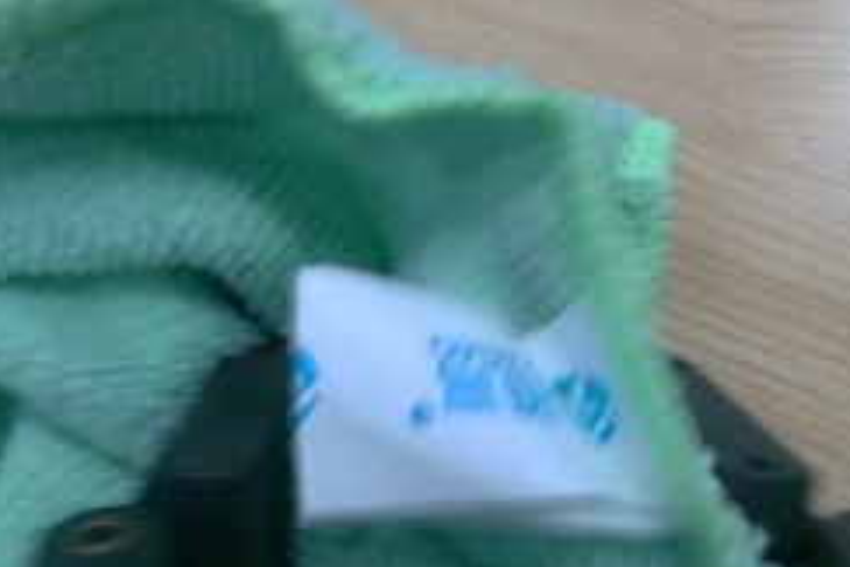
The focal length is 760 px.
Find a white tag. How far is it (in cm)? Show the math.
Pixel: (470, 421)
Endpoints: (482, 523), (490, 316)
Apparent span = sqrt((490 - 482)**2 + (523 - 316)**2) = 207 px
Real span ~ 2.3 cm
Depth = focal length * real span / apparent span = 760 * 2.3 / 207 = 8.4 cm
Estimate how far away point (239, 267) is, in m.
0.094
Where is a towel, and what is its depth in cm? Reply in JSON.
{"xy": [47, 166], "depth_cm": 9.0}
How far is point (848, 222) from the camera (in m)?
0.126
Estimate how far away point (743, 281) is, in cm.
12.3
